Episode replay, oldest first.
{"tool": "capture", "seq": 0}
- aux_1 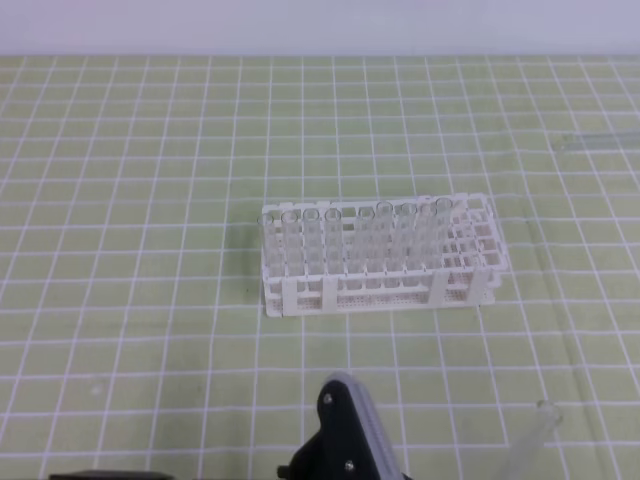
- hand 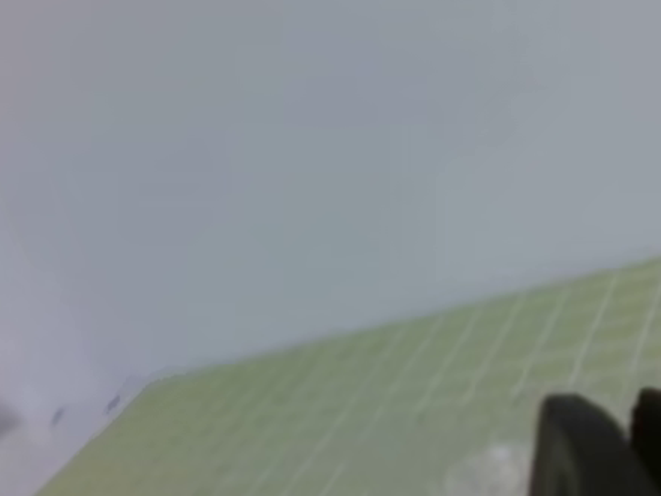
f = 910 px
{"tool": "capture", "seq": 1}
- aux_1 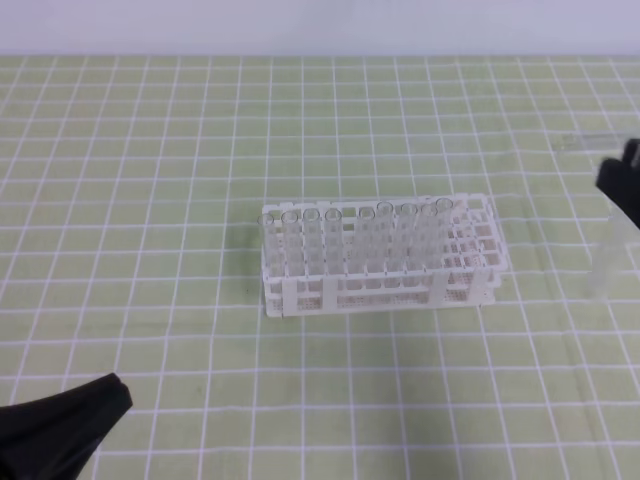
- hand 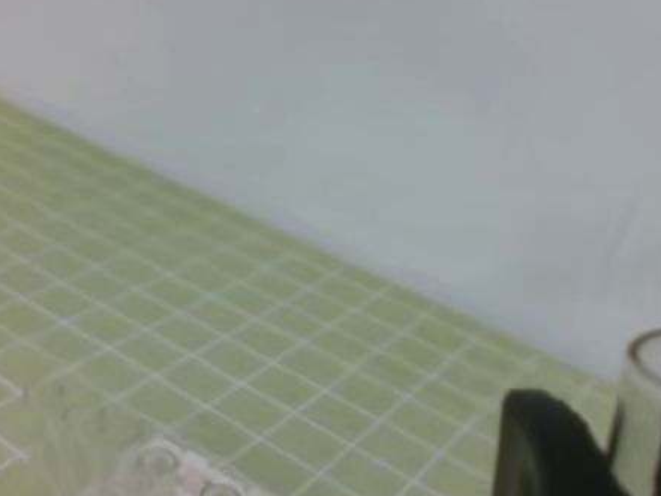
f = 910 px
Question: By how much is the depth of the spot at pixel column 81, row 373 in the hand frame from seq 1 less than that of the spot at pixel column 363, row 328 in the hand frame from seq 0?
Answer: 42.8 cm

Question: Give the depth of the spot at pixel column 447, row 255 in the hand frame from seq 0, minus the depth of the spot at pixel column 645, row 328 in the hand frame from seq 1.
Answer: 23.2 cm

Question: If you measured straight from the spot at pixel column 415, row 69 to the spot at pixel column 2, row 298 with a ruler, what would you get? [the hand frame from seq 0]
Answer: 76.8 cm

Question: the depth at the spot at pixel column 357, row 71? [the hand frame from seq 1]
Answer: 79.1 cm

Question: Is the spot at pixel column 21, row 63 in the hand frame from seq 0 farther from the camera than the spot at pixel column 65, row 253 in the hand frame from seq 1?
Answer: yes

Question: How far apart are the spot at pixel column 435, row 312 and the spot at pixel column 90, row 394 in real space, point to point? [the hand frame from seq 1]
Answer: 31.8 cm

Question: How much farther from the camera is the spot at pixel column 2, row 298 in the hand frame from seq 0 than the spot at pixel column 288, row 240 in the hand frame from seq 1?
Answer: 46.2 cm

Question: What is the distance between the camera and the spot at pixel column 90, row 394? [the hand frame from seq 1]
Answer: 59.9 cm

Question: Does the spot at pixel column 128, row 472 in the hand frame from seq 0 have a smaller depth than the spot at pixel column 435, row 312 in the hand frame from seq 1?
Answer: no

